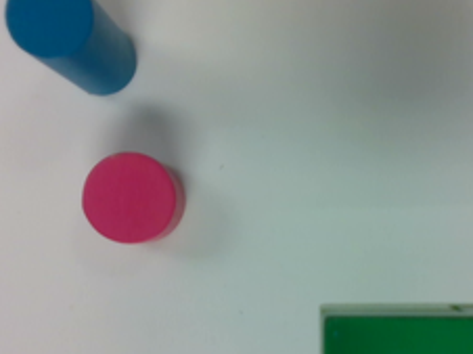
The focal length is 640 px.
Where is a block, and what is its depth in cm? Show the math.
Location: (132, 193)
Opposite edges: (132, 153), (132, 241)
Apparent span = 241 − 153 = 88 px
Physical span ≈ 3.3 cm
Distance from the camera = focal length × physical span / apparent span = 640 × 3.3 / 88 = 24.0 cm
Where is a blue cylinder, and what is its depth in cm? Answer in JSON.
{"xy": [57, 24], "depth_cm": 20.8}
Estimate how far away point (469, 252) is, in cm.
27.3
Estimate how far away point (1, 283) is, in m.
0.27
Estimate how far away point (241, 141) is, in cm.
26.9
